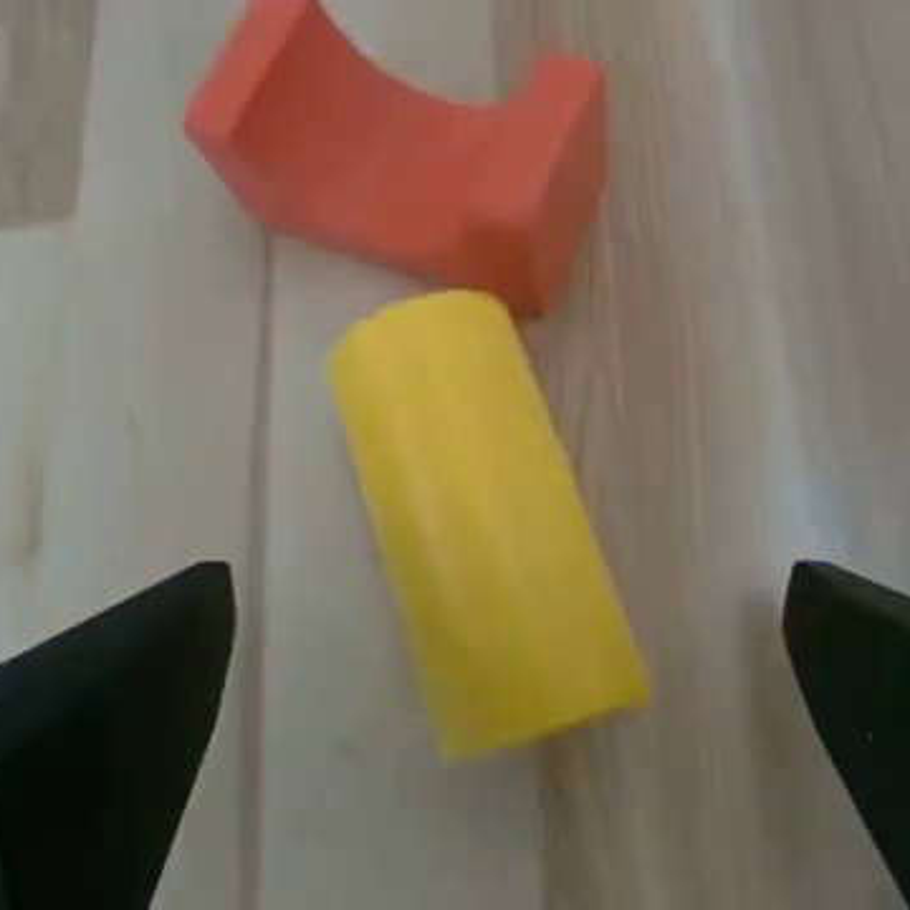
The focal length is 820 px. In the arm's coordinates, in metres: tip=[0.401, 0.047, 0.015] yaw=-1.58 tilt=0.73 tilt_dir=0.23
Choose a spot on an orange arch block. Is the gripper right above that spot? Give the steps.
Orange arch block: pixel (388, 155)
Going straight down, the gripper lands at: (515, 602)
Gap right in the picture ≈ -0.018 m
Gap up in the picture ≈ 0.073 m
Picture right, in the arm's axes = (cos(yaw), sin(yaw)) = (cos(-1.58), sin(-1.58)) = (-0.009, -1.000)
Picture up, in the arm's axes = (-sin(yaw), cos(yaw)) = (1.000, -0.009)
Move = gap right × picture right + gap up × picture up = -0.018 × (-0.009, -1.000) + 0.073 × (1.000, -0.009) = (0.073, 0.017) m
New position = tip + move = (0.401, 0.047) + (0.073, 0.017) = (0.474, 0.064) m
Length of the move = √(0.073² + 0.017²) = 0.075 m
Lined up (within 0.02 m)? 0.075 ≥ 0.02, so no
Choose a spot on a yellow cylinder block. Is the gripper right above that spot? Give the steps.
Yellow cylinder block: pixel (486, 516)
Going straight down, the gripper lands at: (515, 602)
Gap right in the picture ≈ -0.002 m
Gap up in the picture ≈ 0.009 m
Picture right, in the arm's axes = (cos(yaw), sin(yaw)) = (cos(-1.58), sin(-1.58)) = (-0.009, -1.000)
Picture up, in the arm's axes = (-sin(yaw), cos(yaw)) = (1.000, -0.009)
Move = gap right × picture right + gap up × picture up = -0.002 × (-0.009, -1.000) + 0.009 × (1.000, -0.009) = (0.009, 0.002) m
New position = tip + move = (0.401, 0.047) + (0.009, 0.002) = (0.410, 0.049) m
Length of the move = √(0.009² + 0.002²) = 0.009 m
Lined up (within 0.02 m)? 0.009 < 0.02, so yes
